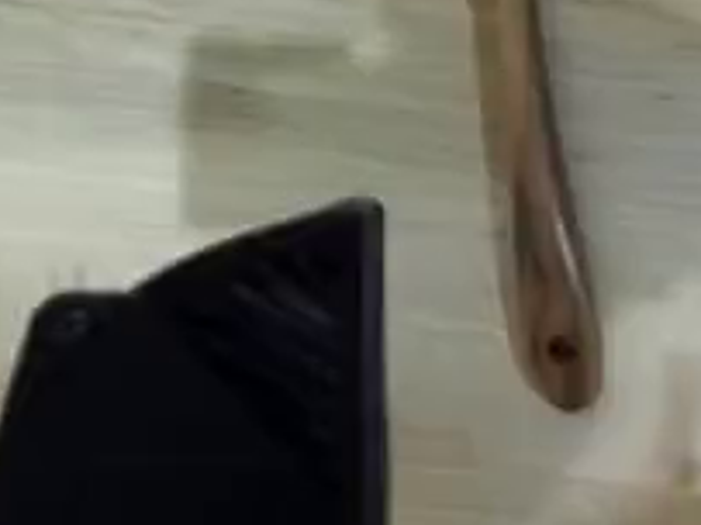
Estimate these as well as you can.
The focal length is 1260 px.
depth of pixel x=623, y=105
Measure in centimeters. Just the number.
38.7

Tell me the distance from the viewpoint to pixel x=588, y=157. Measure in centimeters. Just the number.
39.0

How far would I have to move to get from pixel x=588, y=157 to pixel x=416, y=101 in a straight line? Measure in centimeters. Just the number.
5.8

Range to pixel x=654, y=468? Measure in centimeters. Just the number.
41.2

